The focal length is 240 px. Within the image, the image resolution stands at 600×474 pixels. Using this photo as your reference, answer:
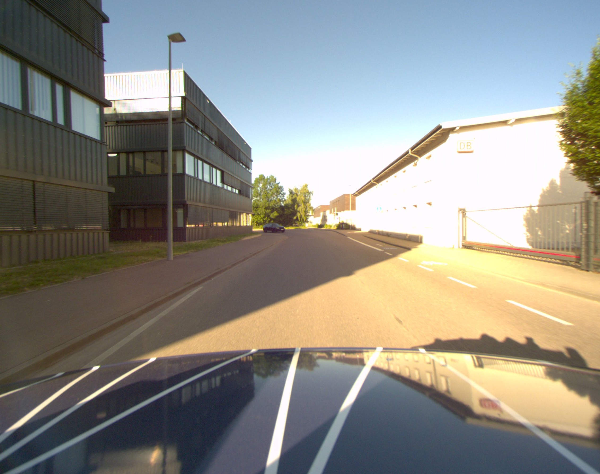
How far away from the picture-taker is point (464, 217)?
1289 centimetres

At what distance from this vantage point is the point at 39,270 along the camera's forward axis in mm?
6925

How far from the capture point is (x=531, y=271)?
25.6 ft

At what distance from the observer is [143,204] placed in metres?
15.7

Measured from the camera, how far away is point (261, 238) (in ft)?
80.6

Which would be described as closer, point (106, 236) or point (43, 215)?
point (43, 215)

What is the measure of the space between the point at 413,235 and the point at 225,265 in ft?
47.8

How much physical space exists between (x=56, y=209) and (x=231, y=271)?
6.01 meters

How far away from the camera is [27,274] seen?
6.46 metres

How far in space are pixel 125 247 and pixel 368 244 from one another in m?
15.7

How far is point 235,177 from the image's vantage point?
24.9 metres

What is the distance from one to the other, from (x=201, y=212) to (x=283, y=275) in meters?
12.1

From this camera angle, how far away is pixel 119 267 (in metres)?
8.19

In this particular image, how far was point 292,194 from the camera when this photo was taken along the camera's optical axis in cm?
6736

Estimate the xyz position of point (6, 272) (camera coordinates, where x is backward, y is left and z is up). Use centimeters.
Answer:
(-669, 815, -98)

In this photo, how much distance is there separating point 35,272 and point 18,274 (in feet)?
1.01

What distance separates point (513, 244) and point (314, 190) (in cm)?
5945

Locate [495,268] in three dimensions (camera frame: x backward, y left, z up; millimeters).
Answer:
(-8557, -6851, -1079)

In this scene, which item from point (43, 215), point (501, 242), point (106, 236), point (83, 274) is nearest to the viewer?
point (83, 274)

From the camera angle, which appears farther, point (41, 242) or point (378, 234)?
point (378, 234)

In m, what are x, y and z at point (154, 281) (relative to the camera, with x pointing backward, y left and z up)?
(-6.94, 4.15, -1.26)

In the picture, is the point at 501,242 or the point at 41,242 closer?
the point at 41,242

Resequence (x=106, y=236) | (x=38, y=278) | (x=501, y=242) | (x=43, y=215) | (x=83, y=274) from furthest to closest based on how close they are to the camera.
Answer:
(x=501, y=242) > (x=106, y=236) > (x=43, y=215) > (x=83, y=274) > (x=38, y=278)
